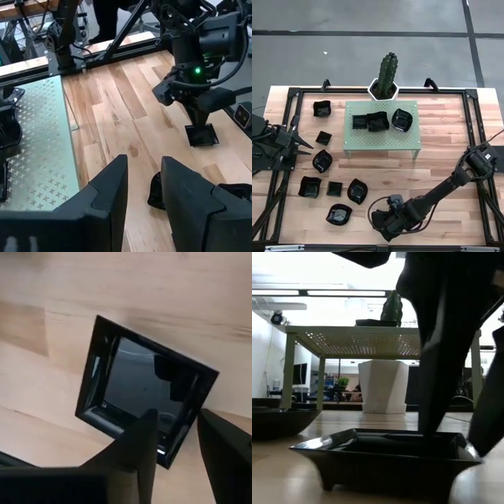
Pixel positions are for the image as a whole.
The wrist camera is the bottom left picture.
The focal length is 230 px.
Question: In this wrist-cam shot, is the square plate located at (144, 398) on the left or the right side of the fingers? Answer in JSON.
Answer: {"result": "left"}

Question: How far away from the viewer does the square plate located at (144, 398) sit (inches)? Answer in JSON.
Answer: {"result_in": 5}

